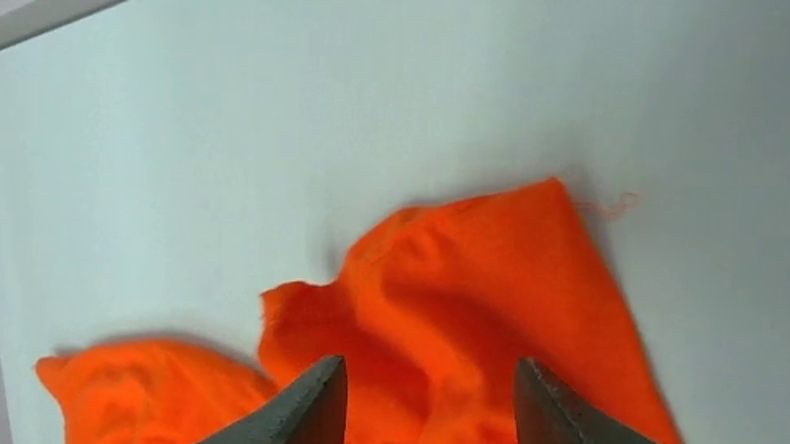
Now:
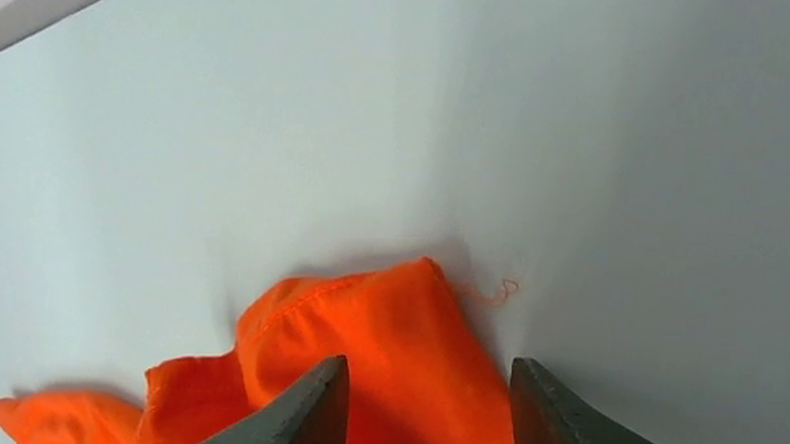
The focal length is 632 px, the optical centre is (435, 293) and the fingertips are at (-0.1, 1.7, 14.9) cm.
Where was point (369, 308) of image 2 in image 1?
[492, 226]
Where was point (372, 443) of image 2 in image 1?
[492, 344]
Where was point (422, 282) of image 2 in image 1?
[547, 200]
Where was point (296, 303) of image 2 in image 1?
[422, 224]
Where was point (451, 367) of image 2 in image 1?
[572, 273]
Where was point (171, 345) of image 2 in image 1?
[271, 279]
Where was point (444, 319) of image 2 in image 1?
[568, 230]
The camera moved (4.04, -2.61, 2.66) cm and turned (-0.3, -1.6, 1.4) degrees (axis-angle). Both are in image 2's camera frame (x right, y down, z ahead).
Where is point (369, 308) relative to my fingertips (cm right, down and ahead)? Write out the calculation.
Same point in image 1: (492, 226)
Lens distortion: small
Without the rotation = (492, 226) rotated by (0.3, 1.6, -1.4) degrees = (508, 221)
Parallax in x = 508 - 369 = 139 px
Pixels from centre = 508 - 435 = 73 px
Depth = (focal length * move right - pixels from centre * move ahead) / parallax = (632 * 4.04 - 73 * 2.66) / 139 = (2553.28 - 194.18) / 139 = 2359.1 / 139 = 17.0 cm
Right of the camera = (x - centre x) * depth / focal length = (369 - 435) * 17.0 / 632 = -1.8 cm
Down from the camera = (y - centre y) * depth / focal length = (308 - 293) * 17.0 / 632 = 0.4 cm
Offset = (right, down, depth) - fingertips = (-1.8, 0.4, 17.0) - (-0.1, 1.7, 14.9) = (-1.7, -1.3, 2.1) cm
Between the fingers? no
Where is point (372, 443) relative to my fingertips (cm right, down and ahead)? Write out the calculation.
Same point in image 1: (492, 344)
Lens distortion: small
Without the rotation = (492, 344) rotated by (0.3, 1.6, -1.4) degrees = (511, 339)
Parallax in x = 511 - 372 = 139 px
Pixels from centre = 511 - 435 = 76 px
Depth = (focal length * move right - pixels from centre * move ahead) / parallax = (632 * 4.04 - 76 * 2.66) / 139 = (2553.28 - 202.16) / 139 = 2351.12 / 139 = 16.9 cm
Right of the camera = (x - centre x) * depth / focal length = (372 - 435) * 16.9 / 632 = -1.7 cm
Down from the camera = (y - centre y) * depth / focal length = (443 - 293) * 16.9 / 632 = 4.0 cm
Offset = (right, down, depth) - fingertips = (-1.7, 4.0, 16.9) - (-0.1, 1.7, 14.9) = (-1.6, 2.3, 2.0) cm
Between the fingers? no
